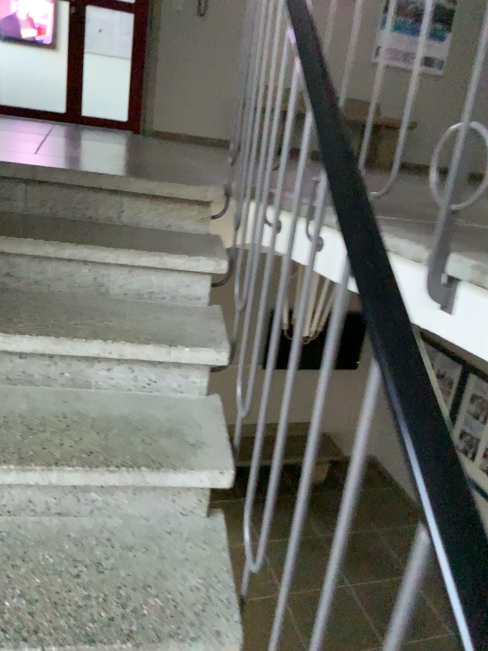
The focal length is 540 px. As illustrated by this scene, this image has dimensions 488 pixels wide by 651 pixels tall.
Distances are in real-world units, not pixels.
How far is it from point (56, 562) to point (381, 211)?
4.53ft

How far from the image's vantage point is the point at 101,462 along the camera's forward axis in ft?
3.84

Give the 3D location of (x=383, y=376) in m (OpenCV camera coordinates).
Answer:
(0.14, 0.06, 0.54)

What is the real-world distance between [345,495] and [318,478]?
5.1 inches

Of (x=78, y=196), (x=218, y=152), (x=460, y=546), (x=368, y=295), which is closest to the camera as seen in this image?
(x=460, y=546)

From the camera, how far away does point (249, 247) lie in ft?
4.34

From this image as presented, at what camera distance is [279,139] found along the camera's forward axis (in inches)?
43.8

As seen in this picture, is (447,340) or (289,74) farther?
(447,340)

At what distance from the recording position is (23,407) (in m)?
1.32

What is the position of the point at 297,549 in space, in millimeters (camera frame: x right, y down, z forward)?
(79, 337, 793)

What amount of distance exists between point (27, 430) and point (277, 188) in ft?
2.55

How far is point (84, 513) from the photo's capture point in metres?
1.23

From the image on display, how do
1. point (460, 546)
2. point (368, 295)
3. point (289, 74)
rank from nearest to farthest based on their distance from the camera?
point (460, 546) → point (368, 295) → point (289, 74)

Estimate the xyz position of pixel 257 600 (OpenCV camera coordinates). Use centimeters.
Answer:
(2, 52, 99)

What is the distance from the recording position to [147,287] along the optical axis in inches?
64.9

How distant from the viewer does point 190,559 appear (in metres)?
1.16

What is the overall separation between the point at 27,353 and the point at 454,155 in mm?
1110

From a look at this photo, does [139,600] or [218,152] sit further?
[218,152]

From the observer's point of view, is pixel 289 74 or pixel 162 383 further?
pixel 162 383

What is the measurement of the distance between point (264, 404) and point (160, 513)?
16.4 inches

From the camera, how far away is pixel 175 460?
1210 millimetres

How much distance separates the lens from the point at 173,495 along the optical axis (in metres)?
1.25

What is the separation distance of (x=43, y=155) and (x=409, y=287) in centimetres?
189
